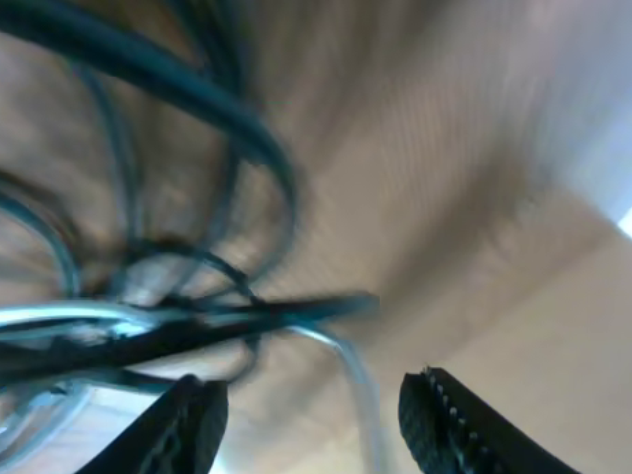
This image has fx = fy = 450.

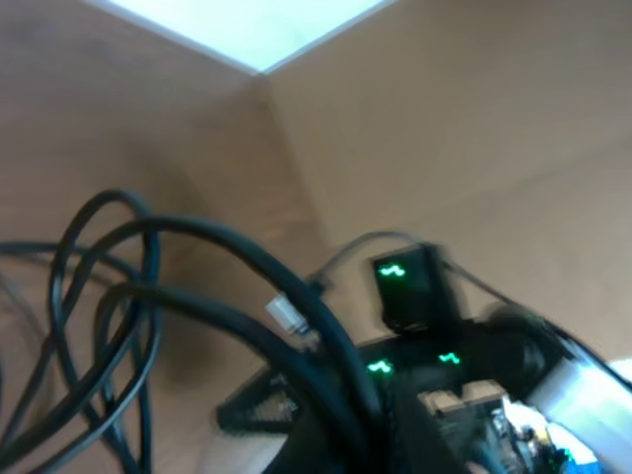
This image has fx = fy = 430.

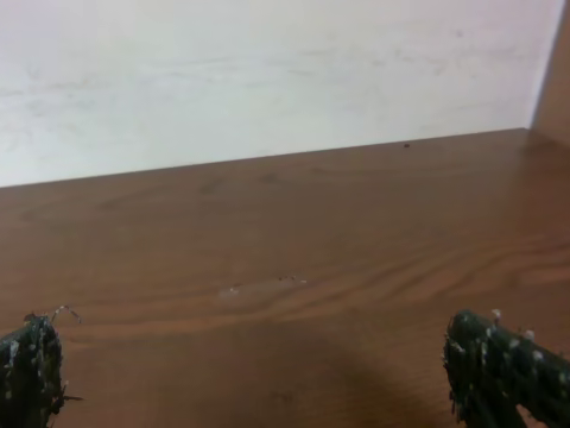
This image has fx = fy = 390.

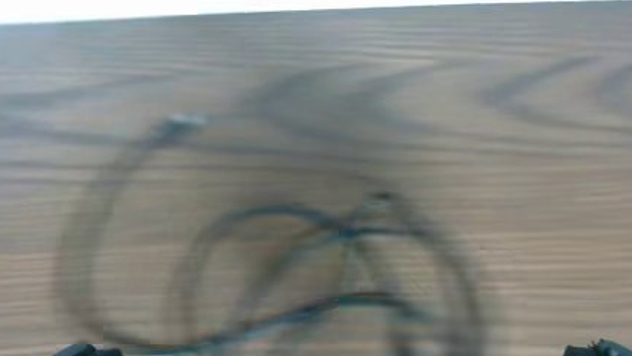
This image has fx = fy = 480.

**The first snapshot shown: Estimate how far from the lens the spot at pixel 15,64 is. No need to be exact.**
The spot at pixel 15,64 sits about 8 centimeters away.

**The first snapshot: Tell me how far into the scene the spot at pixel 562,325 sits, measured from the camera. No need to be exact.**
The spot at pixel 562,325 sits about 73 centimeters away.

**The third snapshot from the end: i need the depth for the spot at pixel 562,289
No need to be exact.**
It's roughly 77 centimeters from the lens.

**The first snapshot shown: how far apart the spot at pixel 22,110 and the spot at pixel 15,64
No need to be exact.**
My estimate is 1 centimeter.

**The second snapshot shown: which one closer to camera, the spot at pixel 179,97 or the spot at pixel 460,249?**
That's the spot at pixel 179,97.

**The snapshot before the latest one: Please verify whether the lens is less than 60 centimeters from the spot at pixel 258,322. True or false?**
True.

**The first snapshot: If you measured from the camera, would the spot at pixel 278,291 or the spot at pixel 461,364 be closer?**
The spot at pixel 278,291 is the nearer one.

